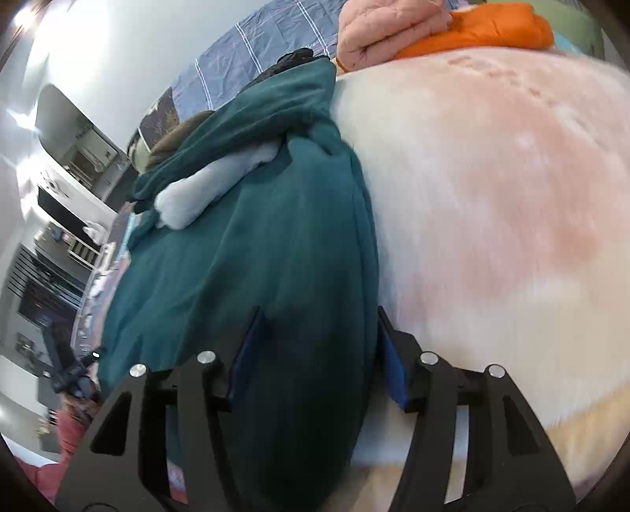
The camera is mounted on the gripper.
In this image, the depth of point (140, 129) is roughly 1215 millimeters.
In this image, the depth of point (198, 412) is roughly 49 millimeters.
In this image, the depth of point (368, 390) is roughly 89 millimeters.
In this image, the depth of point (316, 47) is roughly 731 millimeters.
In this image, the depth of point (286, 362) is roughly 101 millimeters.
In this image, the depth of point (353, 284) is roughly 109 millimeters.
